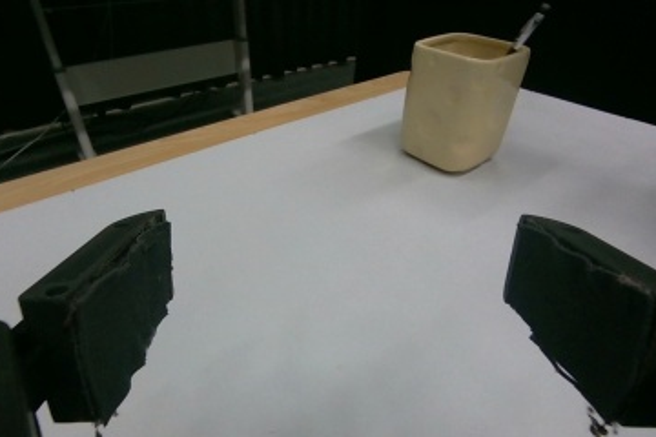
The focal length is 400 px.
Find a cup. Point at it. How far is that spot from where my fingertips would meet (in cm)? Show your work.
Where the fingertips would meet: at (336, 245), depth: about 11.4 cm
Cup: at (461, 101), depth: about 34.3 cm
Forward = object depth - fingertip depth = 34.3 - 11.4 = 22.9 cm
Right of the fingertips: about 12.9 cm
Down from the fingertips: about -11.0 cm
Distance = sqrt(forward^2 + right^2 + down^2) = sqrt(22.9^2 + 12.9^2 + (-11.0)^2) = 28.5 cm
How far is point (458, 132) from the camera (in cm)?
36.0
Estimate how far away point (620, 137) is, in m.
0.46
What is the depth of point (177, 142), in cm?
48.8
